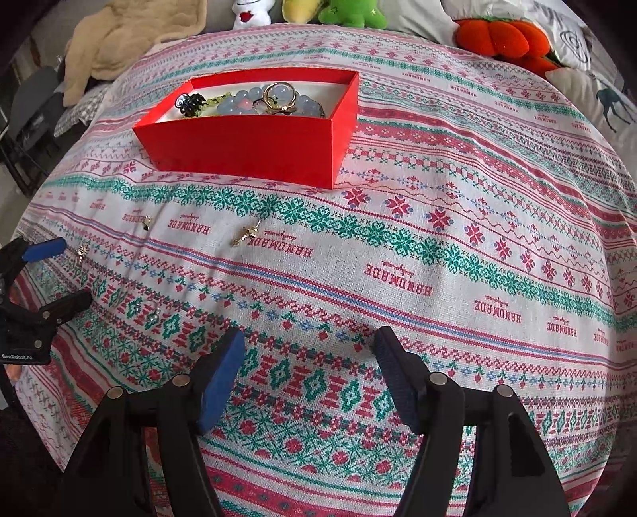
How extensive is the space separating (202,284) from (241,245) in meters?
0.036

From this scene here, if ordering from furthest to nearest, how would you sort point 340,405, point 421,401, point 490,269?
point 490,269 > point 340,405 > point 421,401

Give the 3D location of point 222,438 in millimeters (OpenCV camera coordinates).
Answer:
(-44, 84, 94)

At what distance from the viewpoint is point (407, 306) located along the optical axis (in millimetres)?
132

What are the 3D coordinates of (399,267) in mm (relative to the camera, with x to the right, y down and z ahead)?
(53, -1, 140)

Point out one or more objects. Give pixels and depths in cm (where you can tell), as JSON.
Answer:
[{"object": "red box", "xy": [247, 146], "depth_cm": 15.3}, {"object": "beige blanket", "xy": [119, 40]}, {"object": "gold earring", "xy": [247, 235], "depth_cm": 15.5}, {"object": "orange cushion", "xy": [501, 35]}]

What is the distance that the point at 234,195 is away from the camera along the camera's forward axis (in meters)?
0.167

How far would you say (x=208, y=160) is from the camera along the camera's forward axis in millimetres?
175

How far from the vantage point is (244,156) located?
162 millimetres

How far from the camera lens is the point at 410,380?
0.242ft

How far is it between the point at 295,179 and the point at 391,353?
0.442ft

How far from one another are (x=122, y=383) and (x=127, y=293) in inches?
2.63

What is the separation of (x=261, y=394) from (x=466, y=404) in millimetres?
92

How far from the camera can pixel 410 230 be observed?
0.150m

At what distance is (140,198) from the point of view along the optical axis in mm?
186

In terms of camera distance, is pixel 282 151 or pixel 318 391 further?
pixel 282 151

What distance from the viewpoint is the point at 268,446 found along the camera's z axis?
0.304 feet

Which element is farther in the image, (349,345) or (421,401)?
(349,345)
